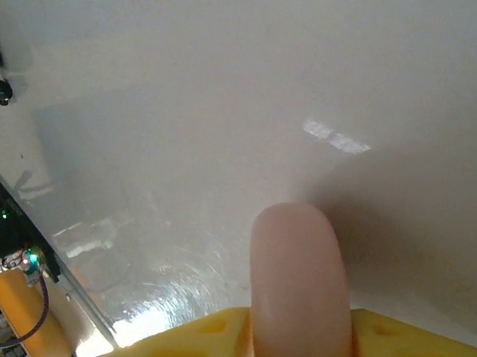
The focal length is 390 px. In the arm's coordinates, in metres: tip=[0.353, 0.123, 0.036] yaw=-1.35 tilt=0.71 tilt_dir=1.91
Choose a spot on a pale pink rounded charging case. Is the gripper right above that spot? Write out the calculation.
Pale pink rounded charging case: pixel (298, 306)
Where the gripper would land: (354, 273)
Error right in the image ≈ 0.007 m (measured parallel to the ground, though from here the point appears left of the landing spot)
Error up in the image ≈ 0.018 m (measured parallel to the ground, though from here the point appears below the landing spot)
Image right, in the arm's axes = (cos(yaw), sin(yaw)) = (cos(-1.35), sin(-1.35)) = (0.219, -0.976)
Image up, in the arm's axes = (-sin(yaw), cos(yaw)) = (0.976, 0.219)
Move = error right × image right + error up × image up = 0.007 × (0.219, -0.976) + 0.018 × (0.976, 0.219) = (0.019, -0.003) m
Goal = tip + move = (0.353, 0.123) + (0.019, -0.003) = (0.372, 0.120) m
Length of the move = √(0.019² + (-0.003)²) = 0.019 m
Lined up (within 0.02 m)? 0.019 < 0.02, so yes
